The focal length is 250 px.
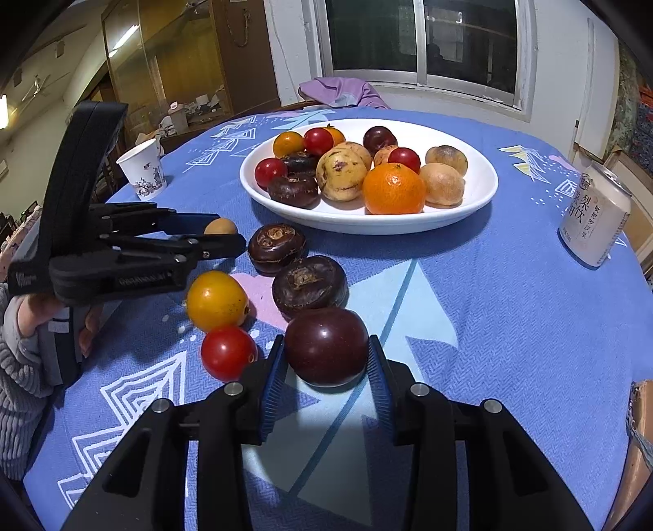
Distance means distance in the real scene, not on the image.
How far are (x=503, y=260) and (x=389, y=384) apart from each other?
15.0 centimetres

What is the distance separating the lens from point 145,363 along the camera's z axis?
0.13 metres

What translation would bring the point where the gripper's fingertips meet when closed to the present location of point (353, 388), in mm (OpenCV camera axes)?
(12, 19, -11)

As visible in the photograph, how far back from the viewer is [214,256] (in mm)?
161

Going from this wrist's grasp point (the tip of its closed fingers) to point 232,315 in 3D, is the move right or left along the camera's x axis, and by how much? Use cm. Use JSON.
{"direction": "left", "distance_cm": 5.4}

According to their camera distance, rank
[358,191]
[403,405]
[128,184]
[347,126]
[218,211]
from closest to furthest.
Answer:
1. [403,405]
2. [358,191]
3. [218,211]
4. [347,126]
5. [128,184]

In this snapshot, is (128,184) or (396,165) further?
(128,184)

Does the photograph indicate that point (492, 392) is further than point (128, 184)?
No

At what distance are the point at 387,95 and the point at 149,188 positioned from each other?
3.958 feet

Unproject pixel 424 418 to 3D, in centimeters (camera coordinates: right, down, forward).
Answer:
(2.8, 4.1, 6.2)

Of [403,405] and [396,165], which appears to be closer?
[403,405]

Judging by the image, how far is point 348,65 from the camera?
1.05 meters

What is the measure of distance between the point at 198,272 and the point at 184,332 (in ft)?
0.18

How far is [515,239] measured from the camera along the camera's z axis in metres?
0.17

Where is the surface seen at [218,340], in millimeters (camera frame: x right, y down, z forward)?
(-54, 30, 114)

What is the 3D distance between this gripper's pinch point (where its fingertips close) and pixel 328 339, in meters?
0.03

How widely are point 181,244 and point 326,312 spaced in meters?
0.10

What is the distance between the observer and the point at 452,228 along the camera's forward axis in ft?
0.62

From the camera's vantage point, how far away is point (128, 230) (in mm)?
149

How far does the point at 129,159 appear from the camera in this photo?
0.804ft

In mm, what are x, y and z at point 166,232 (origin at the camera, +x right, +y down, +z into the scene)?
(-136, -39, 178)

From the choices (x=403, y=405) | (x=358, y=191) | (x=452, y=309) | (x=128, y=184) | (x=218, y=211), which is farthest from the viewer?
(x=128, y=184)

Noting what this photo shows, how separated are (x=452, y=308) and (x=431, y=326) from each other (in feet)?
0.07

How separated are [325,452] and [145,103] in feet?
6.97

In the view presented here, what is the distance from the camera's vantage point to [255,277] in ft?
0.57

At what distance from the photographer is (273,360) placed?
0.10m

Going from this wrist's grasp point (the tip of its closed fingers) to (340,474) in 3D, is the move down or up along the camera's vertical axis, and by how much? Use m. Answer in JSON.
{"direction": "down", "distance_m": 0.053}
